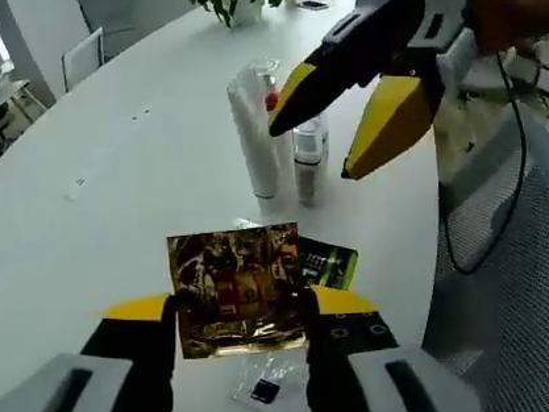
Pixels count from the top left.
<question>Could you figure out which of the green-and-black packet at (328, 265) and the white table at (94, 206) is farther away? Format: JSON</question>
<answer>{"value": "white table"}</answer>
<question>What is the distance between the camera and the white tube at (258, 149)? Use metres. Format: JSON</question>
<answer>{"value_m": 0.271}</answer>
<question>From the camera, how far is the gold foil sachet at (236, 291)? Use metres. Format: JSON</question>
<answer>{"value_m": 0.122}</answer>
<question>0.2 metres — is the surface at (113, 238) closer than that to the camera? Format: JSON</question>
<answer>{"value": false}</answer>
<question>Say which is more distant from the camera: the surface at (412, 79) or the surface at (146, 21). Format: JSON</question>
<answer>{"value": "surface at (146, 21)"}</answer>
<question>How far does the surface at (49, 233) sit from the gold foil sachet at (236, 291)? Use metres. Format: JSON</question>
<answer>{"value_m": 0.458}</answer>
